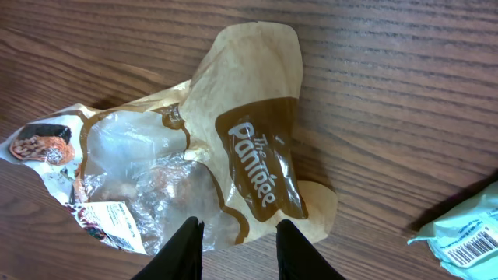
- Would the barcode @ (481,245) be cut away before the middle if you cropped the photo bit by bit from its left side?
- No.
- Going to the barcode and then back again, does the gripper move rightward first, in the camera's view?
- Yes.
